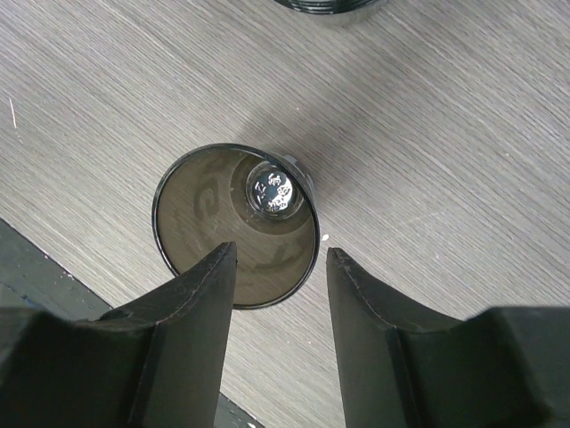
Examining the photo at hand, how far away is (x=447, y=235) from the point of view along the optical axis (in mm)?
248

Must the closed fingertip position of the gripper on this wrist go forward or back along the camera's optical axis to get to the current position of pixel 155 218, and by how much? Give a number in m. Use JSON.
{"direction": "forward", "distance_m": 0.030}

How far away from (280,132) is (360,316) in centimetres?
18.7

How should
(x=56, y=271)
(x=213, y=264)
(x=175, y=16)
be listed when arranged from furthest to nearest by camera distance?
(x=56, y=271)
(x=175, y=16)
(x=213, y=264)

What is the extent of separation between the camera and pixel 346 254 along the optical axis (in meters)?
0.13

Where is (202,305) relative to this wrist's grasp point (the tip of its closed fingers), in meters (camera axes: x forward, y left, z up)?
(-0.057, 0.019, -0.006)

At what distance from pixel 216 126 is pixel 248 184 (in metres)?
0.05

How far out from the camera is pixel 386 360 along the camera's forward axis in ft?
0.21

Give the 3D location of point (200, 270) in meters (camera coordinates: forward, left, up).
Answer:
(0.111, 0.027, -0.018)

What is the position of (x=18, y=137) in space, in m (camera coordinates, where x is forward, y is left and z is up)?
(0.297, 0.230, 0.065)

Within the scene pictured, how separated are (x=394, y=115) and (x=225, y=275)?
166mm

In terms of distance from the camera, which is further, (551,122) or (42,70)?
(42,70)

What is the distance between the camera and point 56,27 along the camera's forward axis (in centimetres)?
26.1

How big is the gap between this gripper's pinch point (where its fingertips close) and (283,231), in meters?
0.10

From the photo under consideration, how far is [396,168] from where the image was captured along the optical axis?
0.24 meters

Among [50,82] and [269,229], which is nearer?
[269,229]

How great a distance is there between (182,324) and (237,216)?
17.3 cm

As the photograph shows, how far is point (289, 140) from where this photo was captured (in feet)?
0.82

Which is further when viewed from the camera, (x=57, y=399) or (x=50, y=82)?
(x=50, y=82)

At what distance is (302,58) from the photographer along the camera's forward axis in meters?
0.23

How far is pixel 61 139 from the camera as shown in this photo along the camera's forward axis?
288 mm

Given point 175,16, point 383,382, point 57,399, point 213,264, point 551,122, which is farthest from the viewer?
point 175,16

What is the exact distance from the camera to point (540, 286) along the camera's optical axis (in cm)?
24.4

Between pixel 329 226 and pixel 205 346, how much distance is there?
0.582 ft

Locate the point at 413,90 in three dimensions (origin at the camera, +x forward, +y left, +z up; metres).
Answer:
(0.225, -0.083, 0.080)

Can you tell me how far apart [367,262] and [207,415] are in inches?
7.32

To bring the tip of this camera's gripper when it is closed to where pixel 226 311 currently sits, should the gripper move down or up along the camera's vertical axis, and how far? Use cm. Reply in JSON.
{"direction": "down", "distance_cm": 1.9}
